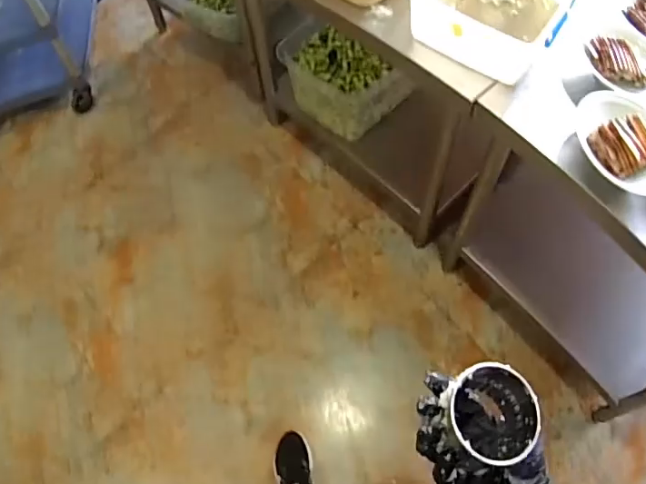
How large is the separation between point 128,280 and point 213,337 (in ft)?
1.169

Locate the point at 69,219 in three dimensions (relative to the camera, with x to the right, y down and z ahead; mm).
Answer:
(-906, -94, 1868)

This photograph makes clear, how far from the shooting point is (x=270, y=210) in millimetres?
1845

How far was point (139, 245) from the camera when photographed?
1.803 meters

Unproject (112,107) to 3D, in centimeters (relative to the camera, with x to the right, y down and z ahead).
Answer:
(-82.1, -55.2, 207.2)

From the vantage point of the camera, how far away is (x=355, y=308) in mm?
1677

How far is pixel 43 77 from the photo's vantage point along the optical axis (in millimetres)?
1805

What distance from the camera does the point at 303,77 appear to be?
5.308 ft

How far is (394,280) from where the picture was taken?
172.3 cm

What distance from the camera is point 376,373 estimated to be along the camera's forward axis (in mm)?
1593

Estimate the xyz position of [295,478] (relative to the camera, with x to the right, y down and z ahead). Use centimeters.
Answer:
(-6.3, 63.6, 141.0)

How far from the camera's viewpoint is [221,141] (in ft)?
6.469

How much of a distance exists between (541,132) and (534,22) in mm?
338

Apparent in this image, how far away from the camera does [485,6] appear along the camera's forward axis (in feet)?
3.731
